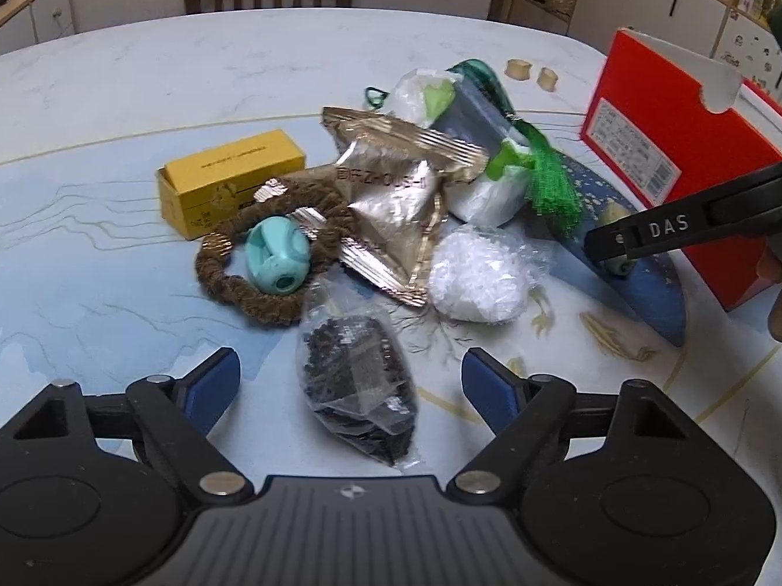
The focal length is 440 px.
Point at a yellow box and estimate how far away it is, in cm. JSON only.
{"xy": [205, 187], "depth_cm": 19.8}
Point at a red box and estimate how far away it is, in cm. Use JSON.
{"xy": [674, 119], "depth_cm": 23.5}
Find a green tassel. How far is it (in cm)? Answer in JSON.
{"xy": [554, 197], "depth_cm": 21.1}
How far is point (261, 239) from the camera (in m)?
0.19
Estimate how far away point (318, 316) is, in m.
0.16
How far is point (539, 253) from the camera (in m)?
0.23
